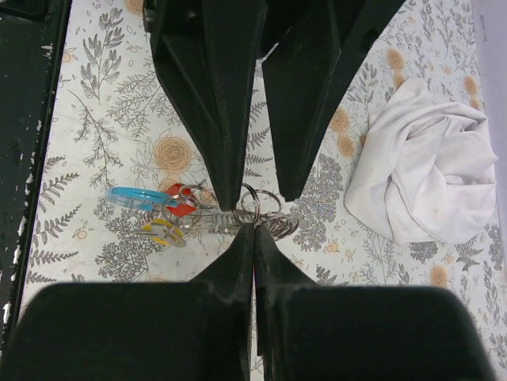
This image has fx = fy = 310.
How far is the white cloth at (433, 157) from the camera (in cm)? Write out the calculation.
Real size ~ 20.5 cm
Edge pixels: (407, 241), (451, 103)
Size in pixels = sqrt((451 - 407)**2 + (241 - 103)**2) = 145 px
Distance from the camera = focal length * real size / size in pixels = 310 * 20.5 / 145 = 43.8 cm
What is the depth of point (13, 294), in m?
0.253
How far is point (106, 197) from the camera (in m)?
0.294
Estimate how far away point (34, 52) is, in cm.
28.8
